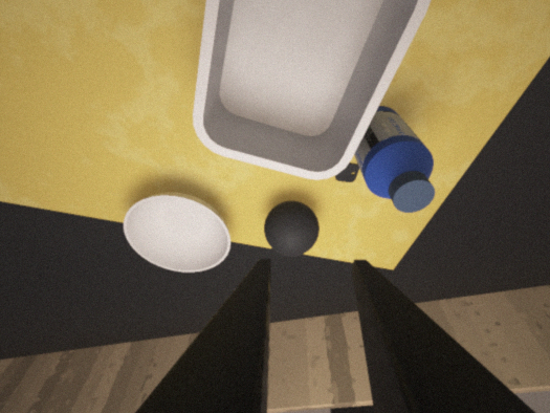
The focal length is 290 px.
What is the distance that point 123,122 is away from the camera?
1.013 ft

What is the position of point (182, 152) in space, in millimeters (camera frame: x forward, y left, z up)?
(329, 104, 61)

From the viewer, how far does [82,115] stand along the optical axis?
0.31m

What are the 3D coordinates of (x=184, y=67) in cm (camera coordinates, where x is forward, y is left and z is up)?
(27.4, 8.4, 13.0)

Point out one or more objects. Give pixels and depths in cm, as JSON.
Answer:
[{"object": "bowl", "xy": [177, 232], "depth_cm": 39.9}, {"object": "bin", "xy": [303, 55], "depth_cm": 26.3}, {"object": "ball", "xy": [291, 229], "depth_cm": 31.7}, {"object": "bottle", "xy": [395, 161], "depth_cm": 22.3}, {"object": "key", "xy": [348, 173], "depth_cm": 33.7}]

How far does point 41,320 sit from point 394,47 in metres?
0.71

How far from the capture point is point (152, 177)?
1.150ft

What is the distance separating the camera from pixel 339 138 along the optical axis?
0.26 m

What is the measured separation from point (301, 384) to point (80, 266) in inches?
16.58

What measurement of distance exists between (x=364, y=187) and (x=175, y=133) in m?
0.23

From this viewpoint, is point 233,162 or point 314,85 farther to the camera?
point 233,162

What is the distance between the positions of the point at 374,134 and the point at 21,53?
1.082ft

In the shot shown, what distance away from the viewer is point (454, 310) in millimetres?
543

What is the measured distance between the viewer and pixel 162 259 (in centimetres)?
39.6

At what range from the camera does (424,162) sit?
22.4cm

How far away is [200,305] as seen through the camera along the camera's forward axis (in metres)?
0.51
